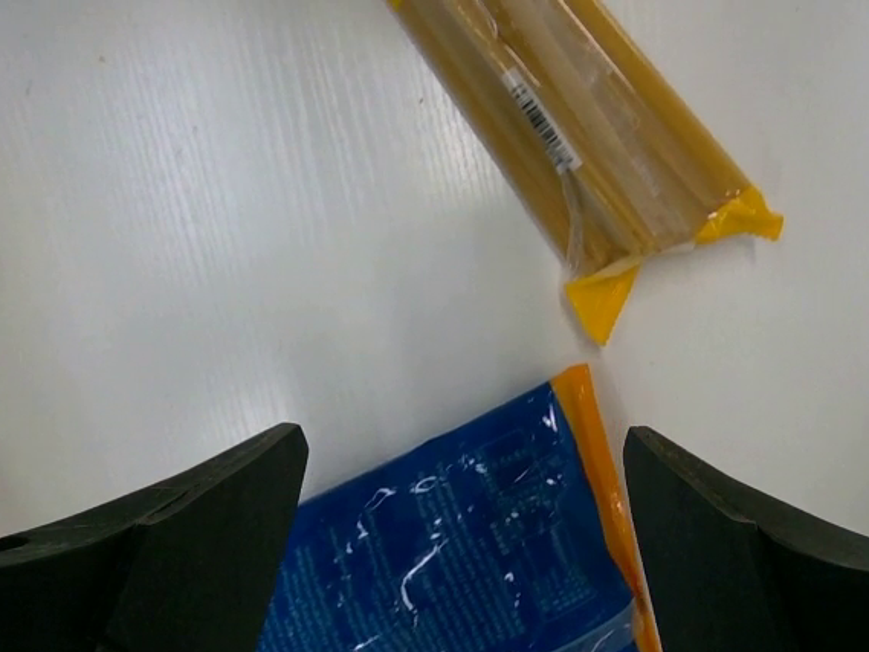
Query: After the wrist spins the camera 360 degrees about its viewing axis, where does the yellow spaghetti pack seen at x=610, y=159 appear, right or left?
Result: right
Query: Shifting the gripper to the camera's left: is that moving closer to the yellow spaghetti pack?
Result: no
